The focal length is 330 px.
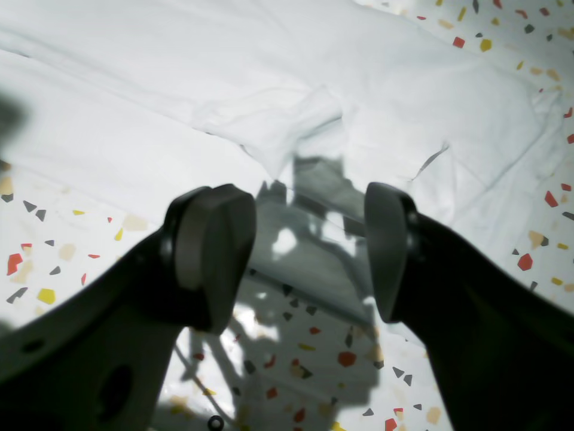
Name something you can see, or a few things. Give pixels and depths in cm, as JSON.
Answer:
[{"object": "T-shirt", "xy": [213, 72], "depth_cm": 27.3}]

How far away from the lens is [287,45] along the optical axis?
0.914 feet

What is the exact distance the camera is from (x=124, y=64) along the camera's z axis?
0.258 metres

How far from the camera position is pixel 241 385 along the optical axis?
241 millimetres

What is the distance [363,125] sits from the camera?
0.907ft

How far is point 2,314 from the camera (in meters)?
0.240

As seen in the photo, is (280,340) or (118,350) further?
(280,340)

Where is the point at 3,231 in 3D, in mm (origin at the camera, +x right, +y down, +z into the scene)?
(-209, 12, 247)

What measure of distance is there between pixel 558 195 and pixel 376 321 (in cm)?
19.9

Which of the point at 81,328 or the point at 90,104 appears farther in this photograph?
the point at 90,104

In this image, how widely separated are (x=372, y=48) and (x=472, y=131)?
113mm

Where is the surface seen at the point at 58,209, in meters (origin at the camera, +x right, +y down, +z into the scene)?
(-0.170, -0.005, 0.249)

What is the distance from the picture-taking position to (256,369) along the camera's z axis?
0.243 m

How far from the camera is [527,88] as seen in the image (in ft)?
0.940

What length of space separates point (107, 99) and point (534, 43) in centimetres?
37.4

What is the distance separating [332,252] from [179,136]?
0.503 feet

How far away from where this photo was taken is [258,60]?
276mm
